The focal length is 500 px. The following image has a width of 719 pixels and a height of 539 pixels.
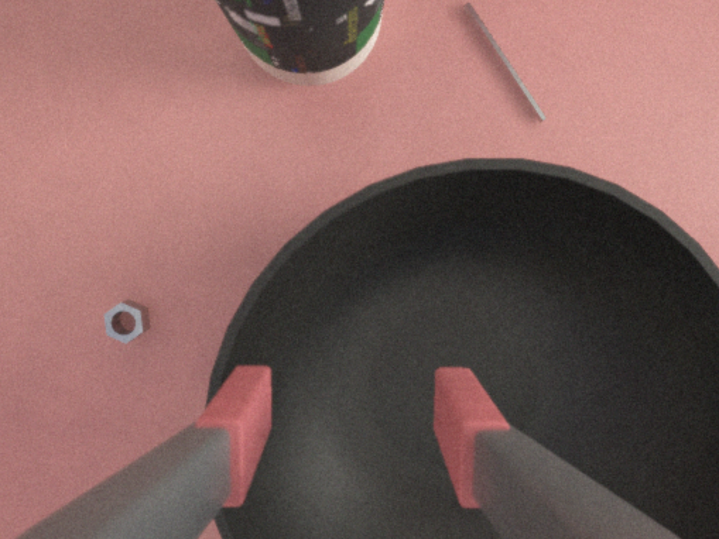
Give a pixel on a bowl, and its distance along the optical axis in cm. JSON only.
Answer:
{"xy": [541, 335], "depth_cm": 17.9}

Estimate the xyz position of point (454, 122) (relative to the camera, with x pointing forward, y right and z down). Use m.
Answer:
(0.176, 0.034, -0.053)

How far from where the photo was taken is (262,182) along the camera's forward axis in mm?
177

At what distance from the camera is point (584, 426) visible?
17.8 centimetres

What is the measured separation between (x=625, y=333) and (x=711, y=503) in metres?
0.05

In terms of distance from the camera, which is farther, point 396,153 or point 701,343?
point 396,153

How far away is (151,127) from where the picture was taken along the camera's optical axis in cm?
17.4

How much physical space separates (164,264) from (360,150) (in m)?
0.08

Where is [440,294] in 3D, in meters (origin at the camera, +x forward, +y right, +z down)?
(0.177, 0.029, 0.009)

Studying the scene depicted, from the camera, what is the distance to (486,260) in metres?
0.17

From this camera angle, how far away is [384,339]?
17.9cm

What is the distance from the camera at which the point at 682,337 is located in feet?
0.49

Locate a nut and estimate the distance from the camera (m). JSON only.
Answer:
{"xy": [116, 325], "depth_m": 0.178}

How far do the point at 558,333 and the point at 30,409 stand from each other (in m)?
0.20

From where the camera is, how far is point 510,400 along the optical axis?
18.2cm

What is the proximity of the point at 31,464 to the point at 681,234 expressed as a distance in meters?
0.23

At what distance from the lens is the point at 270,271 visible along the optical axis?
0.425 feet
